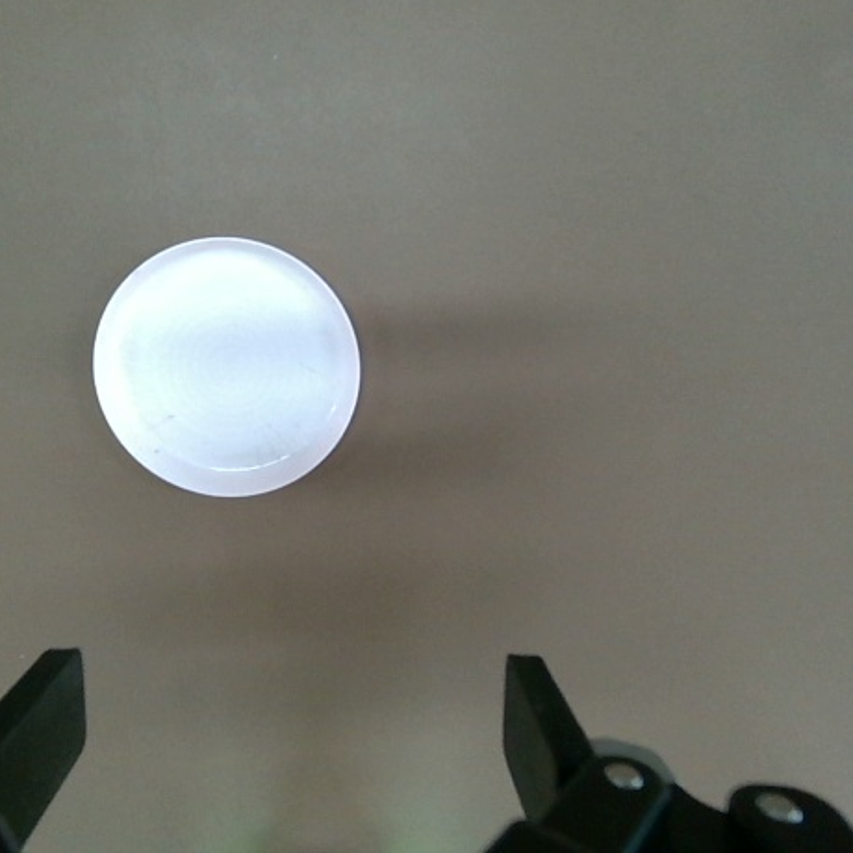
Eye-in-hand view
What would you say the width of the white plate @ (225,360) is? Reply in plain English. The span of the white plate @ (225,360) from edge to edge is 18.4 centimetres.
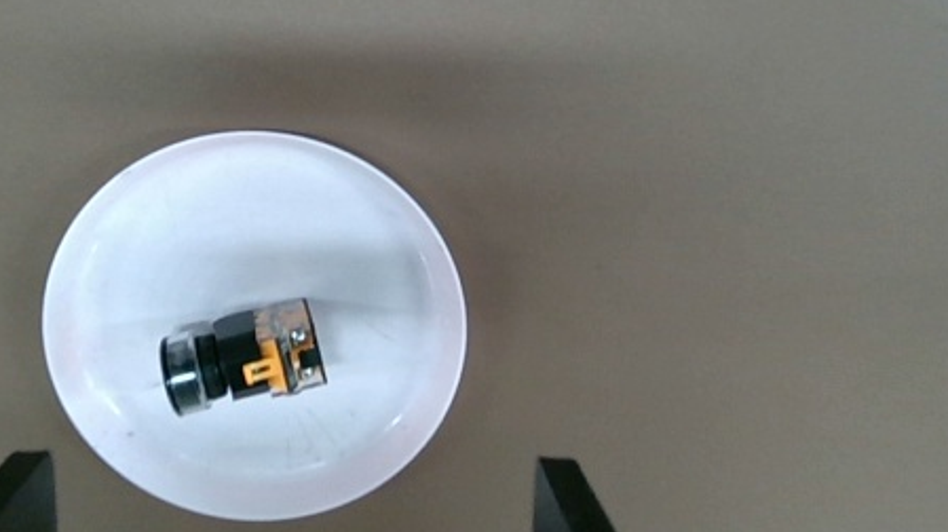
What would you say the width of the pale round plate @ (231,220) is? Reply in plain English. The span of the pale round plate @ (231,220) from edge to edge is 18.4 centimetres.
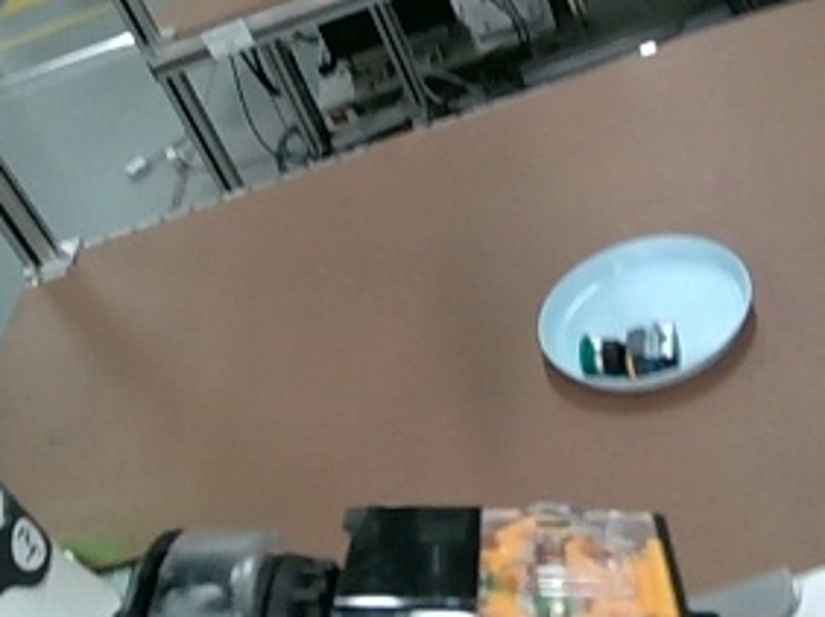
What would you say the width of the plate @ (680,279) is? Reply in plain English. The span of the plate @ (680,279) from edge to edge is 18.2 centimetres.
